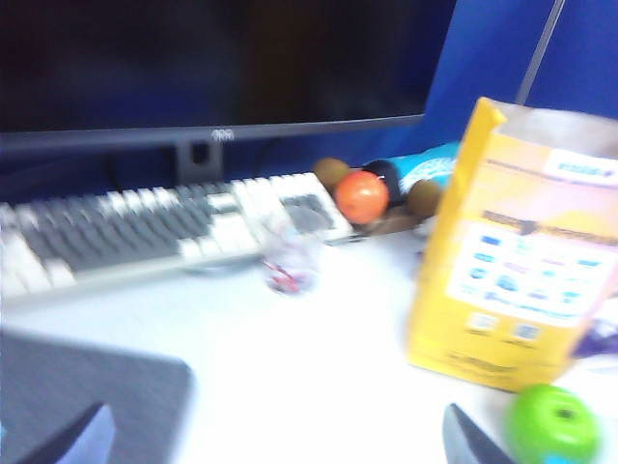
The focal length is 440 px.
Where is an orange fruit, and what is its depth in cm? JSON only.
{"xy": [361, 195], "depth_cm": 63.7}
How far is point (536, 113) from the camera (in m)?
0.382
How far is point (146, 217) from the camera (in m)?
0.575
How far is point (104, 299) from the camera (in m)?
0.518
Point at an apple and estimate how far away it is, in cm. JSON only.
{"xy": [551, 424], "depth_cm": 37.7}
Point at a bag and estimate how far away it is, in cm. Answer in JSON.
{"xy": [512, 262], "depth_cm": 38.2}
